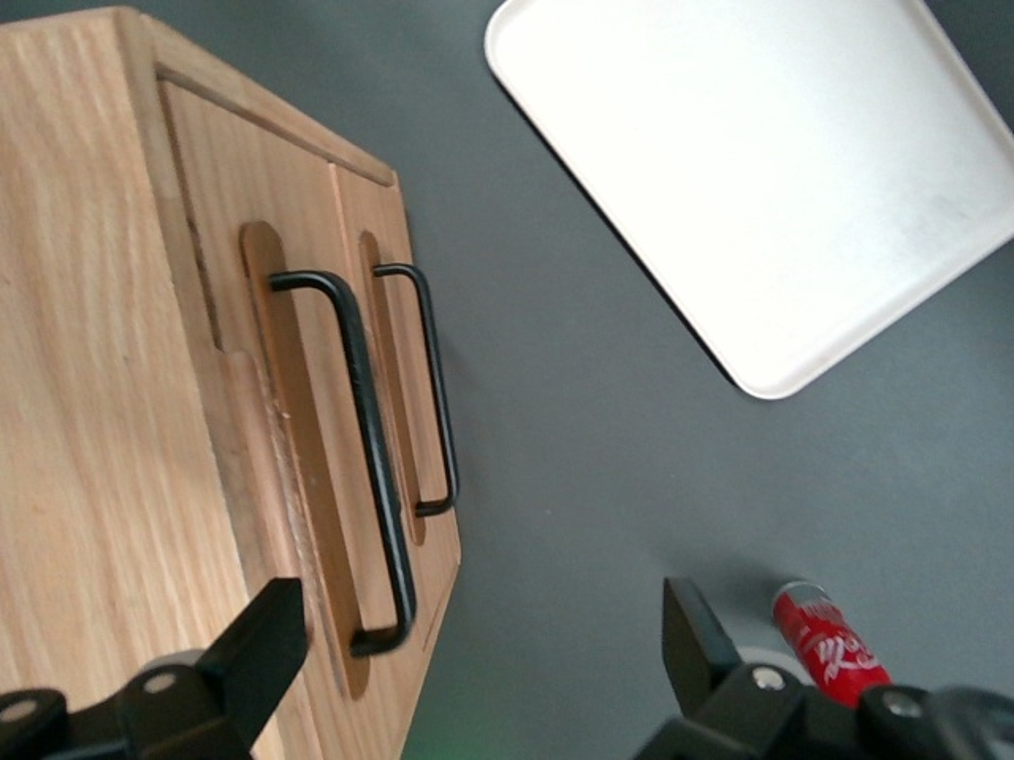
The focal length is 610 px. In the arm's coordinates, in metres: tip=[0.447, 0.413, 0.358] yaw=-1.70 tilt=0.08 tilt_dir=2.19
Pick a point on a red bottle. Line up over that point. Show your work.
Red bottle: at (843, 668)
Where the gripper would land: (532, 361)
Gap right in the image: about 0.226 m
Gap up in the image: about -0.211 m
Image right, in the arm's axes = (cos(yaw), sin(yaw)) = (cos(-1.70), sin(-1.70)) = (-0.129, -0.992)
Image up, in the arm's axes = (-sin(yaw), cos(yaw)) = (0.992, -0.129)
Move = gap right * image right + gap up * image up = 0.226 * (-0.129, -0.992) + (-0.211) * (0.992, -0.129) = (-0.238, -0.197) m
New position = tip + move = (0.447, 0.413) + (-0.238, -0.197) = (0.209, 0.216) m
Length of the move = sqrt((-0.238)^2 + (-0.197)^2) = 0.309 m
Lined up before the move (within 0.02 m)? 0.309 >= 0.02, so no
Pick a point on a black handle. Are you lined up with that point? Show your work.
Black handle: at (368, 642)
Where the gripper would land: (532, 361)
Gap right in the image: about -0.062 m
Gap up in the image: about -0.078 m
Image right, in the arm's axes = (cos(yaw), sin(yaw)) = (cos(-1.70), sin(-1.70)) = (-0.129, -0.992)
Image up, in the arm's axes = (-sin(yaw), cos(yaw)) = (0.992, -0.129)
Move = gap right * image right + gap up * image up = -0.062 * (-0.129, -0.992) + (-0.078) * (0.992, -0.129) = (-0.069, 0.072) m
New position = tip + move = (0.447, 0.413) + (-0.069, 0.072) = (0.378, 0.485) m
Length of the move = sqrt((-0.069)^2 + 0.072^2) = 0.100 m
Lined up (within 0.02 m)? 0.100 >= 0.02, so no
